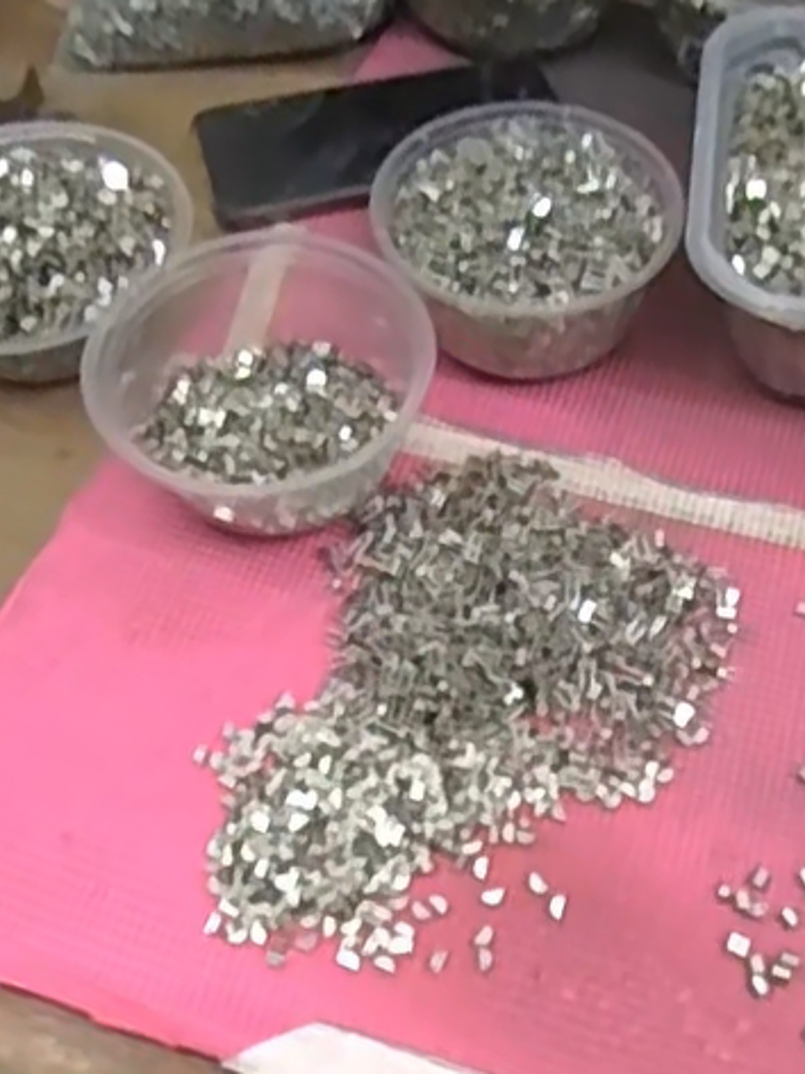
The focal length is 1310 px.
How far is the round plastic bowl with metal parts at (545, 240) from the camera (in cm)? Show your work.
Edge pixels: (370, 221), (684, 221)
Real size ≈ 12.4 cm
Apparent size = 684 − 370 = 314 px
Depth = focal length × real size ÷ apparent size = 1310 × 12.4 ÷ 314 = 51.7 cm
